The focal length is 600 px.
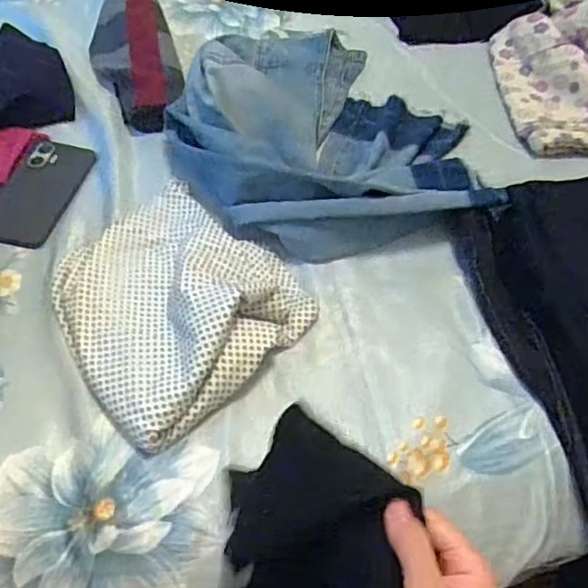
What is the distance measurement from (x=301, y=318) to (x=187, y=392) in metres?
0.146

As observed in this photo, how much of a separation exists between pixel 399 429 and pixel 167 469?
208mm

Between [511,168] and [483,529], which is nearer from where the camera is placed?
[483,529]

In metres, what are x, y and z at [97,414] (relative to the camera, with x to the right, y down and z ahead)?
(-0.179, 0.110, 0.551)

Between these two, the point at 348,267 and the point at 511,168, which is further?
the point at 511,168

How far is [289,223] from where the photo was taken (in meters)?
0.644

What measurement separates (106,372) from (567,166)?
623mm

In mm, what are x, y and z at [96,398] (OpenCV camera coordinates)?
(-180, 95, 551)

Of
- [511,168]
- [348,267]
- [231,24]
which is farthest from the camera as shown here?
[231,24]

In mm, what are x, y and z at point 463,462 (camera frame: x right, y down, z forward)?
(151, 150, 536)

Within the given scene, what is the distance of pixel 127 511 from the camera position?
49.9cm

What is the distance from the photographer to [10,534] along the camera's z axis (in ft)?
1.614

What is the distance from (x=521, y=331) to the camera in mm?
598

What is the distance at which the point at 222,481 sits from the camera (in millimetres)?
517

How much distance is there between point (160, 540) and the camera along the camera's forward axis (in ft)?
1.625

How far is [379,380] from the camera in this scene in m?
0.583

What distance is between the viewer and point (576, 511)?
0.540m

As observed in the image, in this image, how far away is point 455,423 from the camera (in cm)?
55.3

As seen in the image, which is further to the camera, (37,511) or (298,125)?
(298,125)

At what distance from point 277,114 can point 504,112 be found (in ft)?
1.091

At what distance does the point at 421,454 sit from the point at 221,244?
0.291 meters

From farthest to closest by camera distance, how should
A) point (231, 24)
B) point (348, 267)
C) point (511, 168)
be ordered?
point (231, 24), point (511, 168), point (348, 267)

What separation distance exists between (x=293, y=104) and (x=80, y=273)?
1.063 feet
